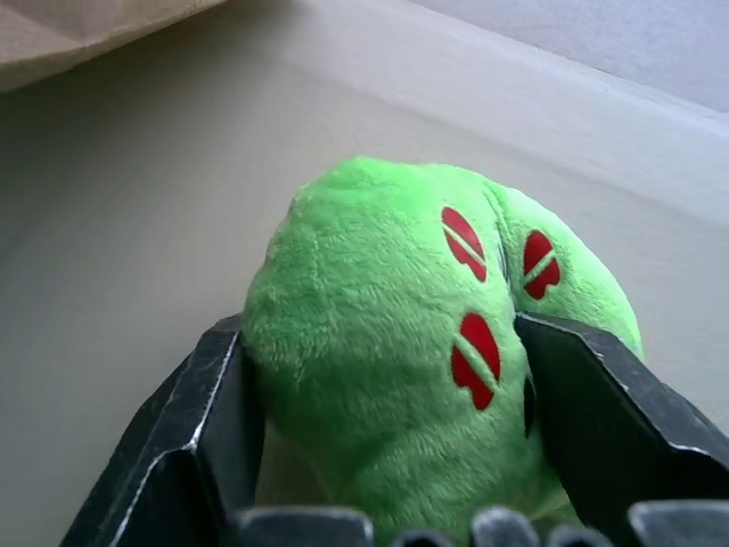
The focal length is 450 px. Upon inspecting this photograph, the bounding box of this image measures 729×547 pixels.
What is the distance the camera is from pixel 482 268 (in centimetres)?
8.5

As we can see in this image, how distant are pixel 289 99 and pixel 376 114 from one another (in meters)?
0.03

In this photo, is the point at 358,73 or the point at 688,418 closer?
the point at 688,418

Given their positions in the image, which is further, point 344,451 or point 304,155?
point 304,155

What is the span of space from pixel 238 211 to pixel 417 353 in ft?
0.24

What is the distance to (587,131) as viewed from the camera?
0.495 feet

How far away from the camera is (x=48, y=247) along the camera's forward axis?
11.3 centimetres

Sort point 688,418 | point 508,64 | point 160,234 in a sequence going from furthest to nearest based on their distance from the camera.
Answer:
1. point 508,64
2. point 160,234
3. point 688,418

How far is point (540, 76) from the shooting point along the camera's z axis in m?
0.16

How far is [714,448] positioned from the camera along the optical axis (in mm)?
57

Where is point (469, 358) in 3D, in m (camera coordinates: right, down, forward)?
(0.018, 0.014, 0.074)

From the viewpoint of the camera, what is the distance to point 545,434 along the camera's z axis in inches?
3.29

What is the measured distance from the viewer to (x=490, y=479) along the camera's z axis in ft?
0.24

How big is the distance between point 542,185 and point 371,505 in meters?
0.11

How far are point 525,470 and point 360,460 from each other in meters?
0.03

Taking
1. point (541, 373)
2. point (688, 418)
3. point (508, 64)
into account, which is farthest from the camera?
point (508, 64)

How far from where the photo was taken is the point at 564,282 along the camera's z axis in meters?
0.10

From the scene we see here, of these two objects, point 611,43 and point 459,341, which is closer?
point 459,341

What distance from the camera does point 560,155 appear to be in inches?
5.70

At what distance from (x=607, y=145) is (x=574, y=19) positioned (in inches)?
2.48

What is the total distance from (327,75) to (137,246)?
8.3cm

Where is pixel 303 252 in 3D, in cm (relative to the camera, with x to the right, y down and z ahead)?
(-1.0, -0.4, 7.7)

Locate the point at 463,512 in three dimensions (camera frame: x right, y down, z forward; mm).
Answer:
(16, 36, 68)
